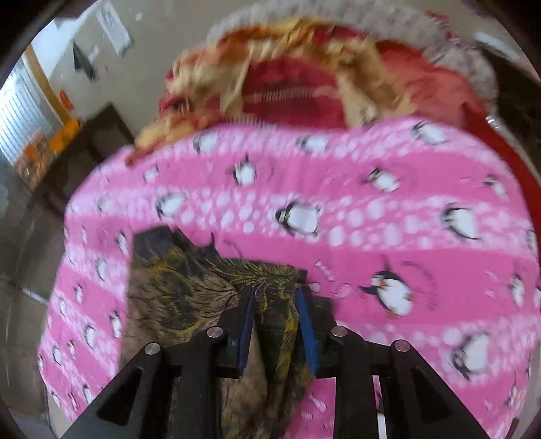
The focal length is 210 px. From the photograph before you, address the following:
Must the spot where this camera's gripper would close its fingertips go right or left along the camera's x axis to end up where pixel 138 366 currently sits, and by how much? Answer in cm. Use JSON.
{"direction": "left", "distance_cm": 4.9}

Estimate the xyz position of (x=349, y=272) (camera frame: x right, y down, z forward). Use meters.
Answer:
(0.069, 0.030, 0.179)

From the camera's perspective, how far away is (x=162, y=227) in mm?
238

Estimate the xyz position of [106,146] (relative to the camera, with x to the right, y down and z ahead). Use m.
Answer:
(-1.386, -0.779, 1.201)

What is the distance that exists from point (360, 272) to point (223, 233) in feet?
0.487

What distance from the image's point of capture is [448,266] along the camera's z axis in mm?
137

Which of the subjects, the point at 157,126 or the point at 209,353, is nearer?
the point at 209,353

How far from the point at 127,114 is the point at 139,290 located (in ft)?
5.782

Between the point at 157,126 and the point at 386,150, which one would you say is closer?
the point at 386,150

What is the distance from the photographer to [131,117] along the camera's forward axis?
3.904 ft

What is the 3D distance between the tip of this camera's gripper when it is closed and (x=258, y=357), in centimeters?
6.3

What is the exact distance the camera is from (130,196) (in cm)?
29.7

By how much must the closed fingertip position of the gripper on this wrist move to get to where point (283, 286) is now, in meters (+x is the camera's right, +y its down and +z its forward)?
(0.008, 0.003, 0.042)

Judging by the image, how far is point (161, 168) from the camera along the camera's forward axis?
1.048 feet

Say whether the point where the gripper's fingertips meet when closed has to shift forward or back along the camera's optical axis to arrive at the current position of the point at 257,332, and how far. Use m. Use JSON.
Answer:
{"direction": "forward", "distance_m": 0.031}

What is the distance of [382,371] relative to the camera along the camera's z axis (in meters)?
0.061

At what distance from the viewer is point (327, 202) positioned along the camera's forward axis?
22.5cm

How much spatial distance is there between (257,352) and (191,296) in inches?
3.41

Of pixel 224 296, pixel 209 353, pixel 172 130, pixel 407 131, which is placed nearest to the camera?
pixel 209 353

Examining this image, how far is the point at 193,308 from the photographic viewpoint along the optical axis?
0.617 feet

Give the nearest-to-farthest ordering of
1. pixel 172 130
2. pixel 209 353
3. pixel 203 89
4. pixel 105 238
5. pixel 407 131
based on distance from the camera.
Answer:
1. pixel 209 353
2. pixel 407 131
3. pixel 105 238
4. pixel 172 130
5. pixel 203 89

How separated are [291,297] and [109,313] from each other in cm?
31.6

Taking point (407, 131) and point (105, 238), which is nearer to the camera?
point (407, 131)

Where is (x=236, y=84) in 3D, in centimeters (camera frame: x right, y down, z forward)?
(-9.8, -42.2, 45.1)

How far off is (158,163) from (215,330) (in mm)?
362

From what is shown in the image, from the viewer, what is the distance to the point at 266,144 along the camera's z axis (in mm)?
295

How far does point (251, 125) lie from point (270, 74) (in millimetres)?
246
